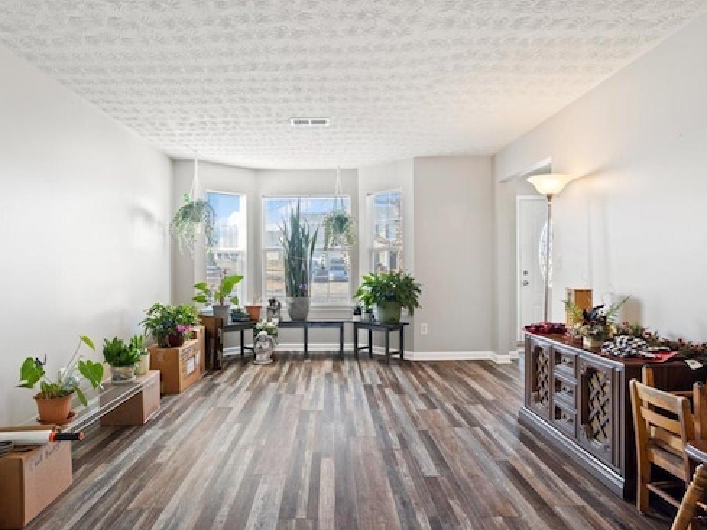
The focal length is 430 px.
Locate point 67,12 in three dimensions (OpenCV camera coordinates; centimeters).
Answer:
(-153, -135, 217)

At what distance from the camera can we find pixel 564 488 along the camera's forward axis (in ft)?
8.14

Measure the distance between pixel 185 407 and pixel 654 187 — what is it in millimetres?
3902

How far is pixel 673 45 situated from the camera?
2.67 meters

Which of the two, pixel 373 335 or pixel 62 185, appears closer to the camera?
pixel 62 185

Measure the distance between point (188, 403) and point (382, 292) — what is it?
100.0 inches

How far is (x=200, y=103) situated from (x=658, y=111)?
3.26 metres

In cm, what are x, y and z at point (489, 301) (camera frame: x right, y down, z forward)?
(170, 46, 558)

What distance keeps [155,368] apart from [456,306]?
11.8ft

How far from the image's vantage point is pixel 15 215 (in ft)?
8.43

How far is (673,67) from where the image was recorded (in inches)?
106

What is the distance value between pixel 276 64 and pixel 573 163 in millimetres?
2577

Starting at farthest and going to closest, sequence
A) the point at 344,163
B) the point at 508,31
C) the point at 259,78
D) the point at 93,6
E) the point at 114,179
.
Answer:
the point at 344,163 → the point at 114,179 → the point at 259,78 → the point at 508,31 → the point at 93,6

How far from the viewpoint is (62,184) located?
3081mm

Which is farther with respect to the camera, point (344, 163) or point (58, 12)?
point (344, 163)

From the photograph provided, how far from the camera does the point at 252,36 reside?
2.49m

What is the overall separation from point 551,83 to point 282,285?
13.6ft

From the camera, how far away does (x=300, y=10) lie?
2249mm

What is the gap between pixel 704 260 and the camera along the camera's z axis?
98.2 inches

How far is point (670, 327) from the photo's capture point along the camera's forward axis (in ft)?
9.04

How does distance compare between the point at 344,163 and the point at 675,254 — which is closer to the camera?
the point at 675,254

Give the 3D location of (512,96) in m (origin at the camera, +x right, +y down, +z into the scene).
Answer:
(1.26, -1.35, 3.53)

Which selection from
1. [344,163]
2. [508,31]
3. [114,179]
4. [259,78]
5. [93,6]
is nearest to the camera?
[93,6]
